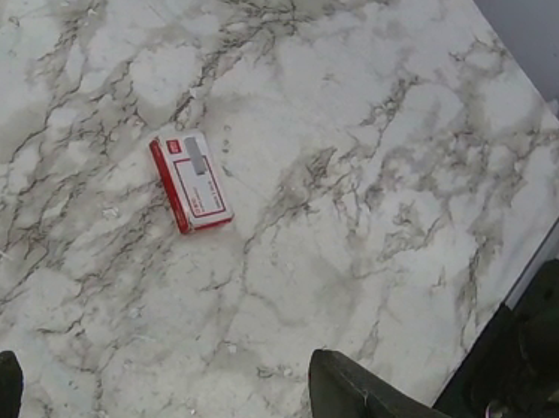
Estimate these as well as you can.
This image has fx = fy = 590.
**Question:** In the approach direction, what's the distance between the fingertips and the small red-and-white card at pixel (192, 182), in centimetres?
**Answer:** approx. 23.4 centimetres

